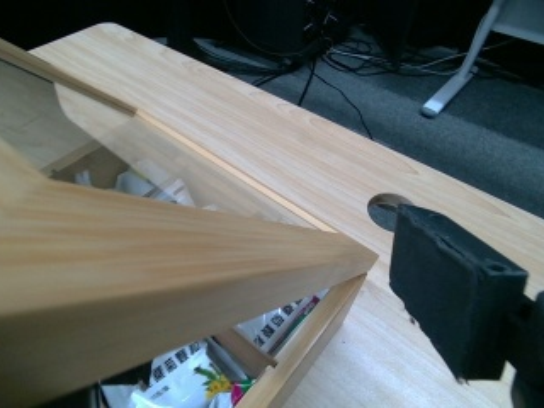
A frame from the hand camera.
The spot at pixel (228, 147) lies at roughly 40.5 centimetres from the camera.
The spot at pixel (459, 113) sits 163.5 centimetres from the camera.
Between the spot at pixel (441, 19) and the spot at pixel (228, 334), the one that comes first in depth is the spot at pixel (228, 334).
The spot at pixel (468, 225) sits 35.5 centimetres from the camera.
